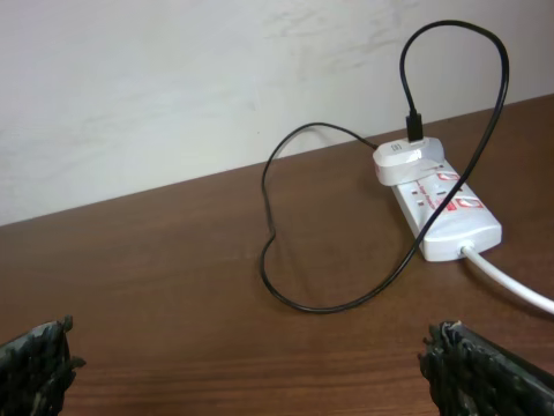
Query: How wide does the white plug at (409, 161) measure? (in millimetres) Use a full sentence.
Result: The white plug at (409, 161) is roughly 45 millimetres across.
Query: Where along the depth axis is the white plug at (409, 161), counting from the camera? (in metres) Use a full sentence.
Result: The distance from the camera to the white plug at (409, 161) is 0.385 metres.
